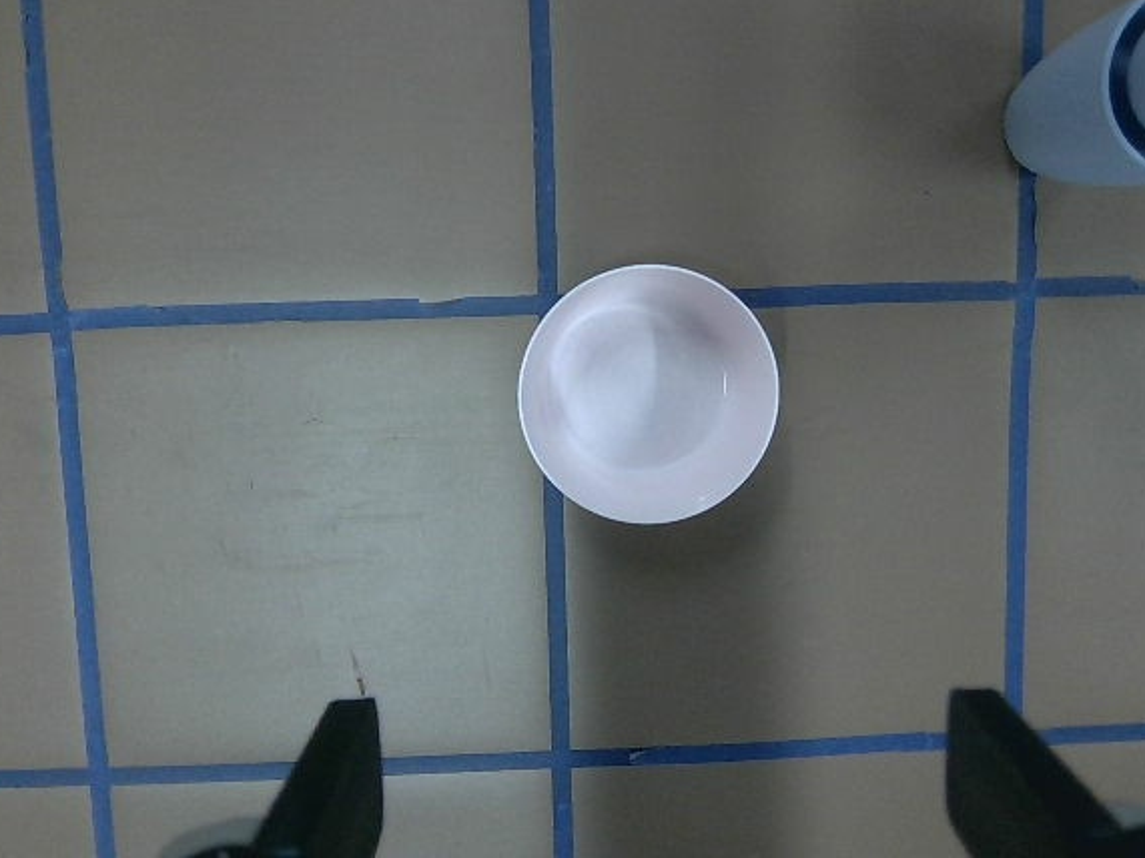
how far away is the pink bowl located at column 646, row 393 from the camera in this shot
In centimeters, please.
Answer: 46.6 centimeters, roughly.
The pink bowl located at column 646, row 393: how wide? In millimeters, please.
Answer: 122 millimeters wide.
